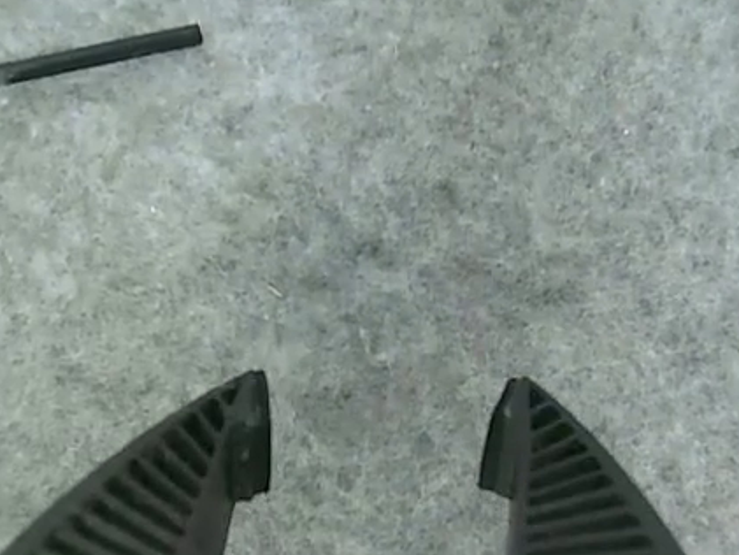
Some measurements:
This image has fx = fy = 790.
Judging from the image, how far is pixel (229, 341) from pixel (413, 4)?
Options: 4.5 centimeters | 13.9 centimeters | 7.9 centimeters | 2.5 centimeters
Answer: 7.9 centimeters
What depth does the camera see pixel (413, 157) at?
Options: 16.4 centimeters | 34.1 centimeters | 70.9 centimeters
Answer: 16.4 centimeters
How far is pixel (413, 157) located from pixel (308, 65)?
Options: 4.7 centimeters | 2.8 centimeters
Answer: 2.8 centimeters
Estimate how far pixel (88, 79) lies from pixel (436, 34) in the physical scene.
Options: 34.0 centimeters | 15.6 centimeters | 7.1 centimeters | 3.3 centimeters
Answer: 7.1 centimeters
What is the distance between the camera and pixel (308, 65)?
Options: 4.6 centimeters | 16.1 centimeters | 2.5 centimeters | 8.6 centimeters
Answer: 16.1 centimeters
